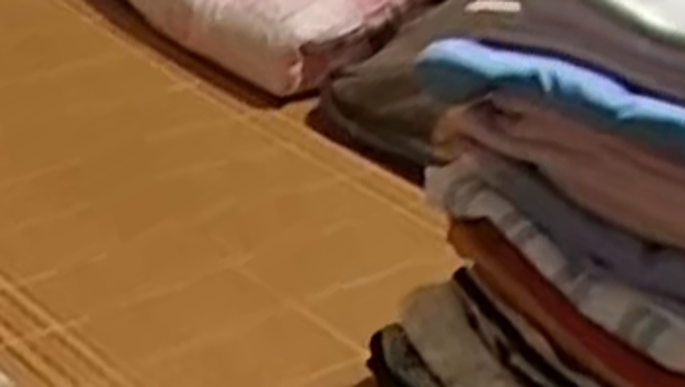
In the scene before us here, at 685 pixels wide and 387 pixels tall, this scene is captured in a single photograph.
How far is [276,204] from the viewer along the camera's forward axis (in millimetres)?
1060

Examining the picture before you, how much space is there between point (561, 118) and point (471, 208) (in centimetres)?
7.7

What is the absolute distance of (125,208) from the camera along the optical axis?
1084 mm

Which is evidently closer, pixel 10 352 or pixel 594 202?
pixel 594 202

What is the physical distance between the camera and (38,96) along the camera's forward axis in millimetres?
1200

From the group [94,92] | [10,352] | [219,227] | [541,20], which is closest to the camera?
[541,20]

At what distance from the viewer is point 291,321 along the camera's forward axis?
916 millimetres

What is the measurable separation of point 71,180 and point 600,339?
53.3cm

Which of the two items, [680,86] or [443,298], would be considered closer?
[680,86]

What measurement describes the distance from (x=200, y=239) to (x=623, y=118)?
0.437m

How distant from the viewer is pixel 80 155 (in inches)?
44.97

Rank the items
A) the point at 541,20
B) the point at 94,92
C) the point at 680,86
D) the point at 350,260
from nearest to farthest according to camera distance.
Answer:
1. the point at 680,86
2. the point at 541,20
3. the point at 350,260
4. the point at 94,92

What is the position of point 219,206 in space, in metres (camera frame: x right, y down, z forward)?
(-0.095, 0.010, 1.070)

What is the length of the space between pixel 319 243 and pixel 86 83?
343 millimetres

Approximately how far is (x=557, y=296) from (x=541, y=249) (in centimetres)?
2.6

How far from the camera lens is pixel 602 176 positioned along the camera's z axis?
72.3 centimetres

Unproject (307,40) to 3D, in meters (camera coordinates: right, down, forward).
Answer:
(-0.030, -0.131, 1.185)

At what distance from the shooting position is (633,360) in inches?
27.95

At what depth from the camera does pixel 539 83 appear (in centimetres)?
69.6

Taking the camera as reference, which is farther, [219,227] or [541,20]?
[219,227]

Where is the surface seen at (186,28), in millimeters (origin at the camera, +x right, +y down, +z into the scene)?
(-143, -152, 1267)

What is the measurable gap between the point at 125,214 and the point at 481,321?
0.390 m

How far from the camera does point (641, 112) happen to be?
67.4 centimetres
